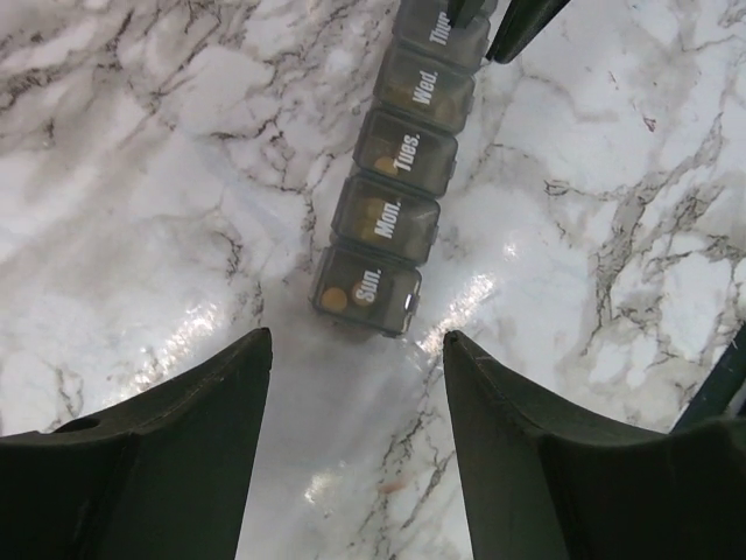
end effector tip to the round tan pill at (x=333, y=299) distance:
3 centimetres
remaining stroke from the gripper tips to the containers at (x=403, y=163):
7 centimetres
